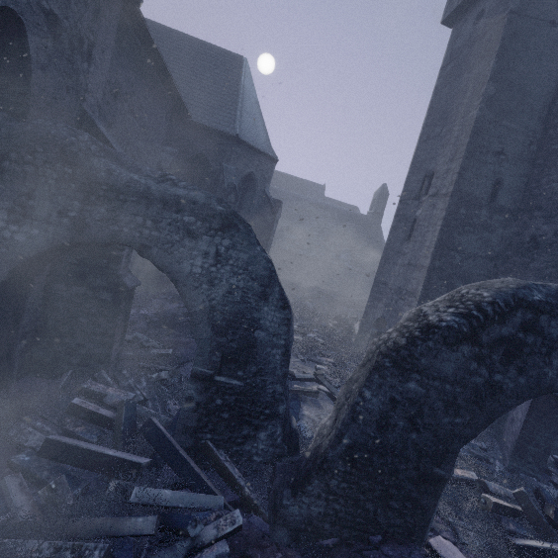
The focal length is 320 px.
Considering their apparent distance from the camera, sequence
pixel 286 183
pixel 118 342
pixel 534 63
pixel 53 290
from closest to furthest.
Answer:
1. pixel 53 290
2. pixel 118 342
3. pixel 534 63
4. pixel 286 183

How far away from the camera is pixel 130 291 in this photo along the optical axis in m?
6.34

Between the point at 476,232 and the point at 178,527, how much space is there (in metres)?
10.6

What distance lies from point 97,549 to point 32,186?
427 centimetres

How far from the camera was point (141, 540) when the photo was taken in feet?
11.1

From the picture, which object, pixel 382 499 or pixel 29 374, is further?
pixel 29 374

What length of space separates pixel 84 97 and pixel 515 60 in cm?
1170

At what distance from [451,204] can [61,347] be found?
421 inches

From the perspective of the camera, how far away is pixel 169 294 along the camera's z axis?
39.2 ft

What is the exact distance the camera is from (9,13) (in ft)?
12.2

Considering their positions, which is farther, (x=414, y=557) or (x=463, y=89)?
(x=463, y=89)

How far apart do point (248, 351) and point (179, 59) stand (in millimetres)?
16055

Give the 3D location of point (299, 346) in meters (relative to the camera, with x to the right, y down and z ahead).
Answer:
(0.74, 2.44, 11.53)

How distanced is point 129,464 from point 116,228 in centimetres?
307

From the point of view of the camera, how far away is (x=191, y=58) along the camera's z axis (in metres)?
15.2

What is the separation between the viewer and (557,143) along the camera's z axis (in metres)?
9.23

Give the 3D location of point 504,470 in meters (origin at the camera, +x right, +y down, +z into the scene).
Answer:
(4.77, 4.04, 6.70)

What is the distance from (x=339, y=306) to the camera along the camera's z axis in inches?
913

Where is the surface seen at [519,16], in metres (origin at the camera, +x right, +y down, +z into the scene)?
(7.17, -7.82, 9.10)

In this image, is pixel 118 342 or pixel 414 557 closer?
pixel 414 557

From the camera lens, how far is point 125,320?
6429 mm

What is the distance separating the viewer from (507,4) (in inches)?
364

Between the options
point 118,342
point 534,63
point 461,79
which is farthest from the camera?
point 461,79
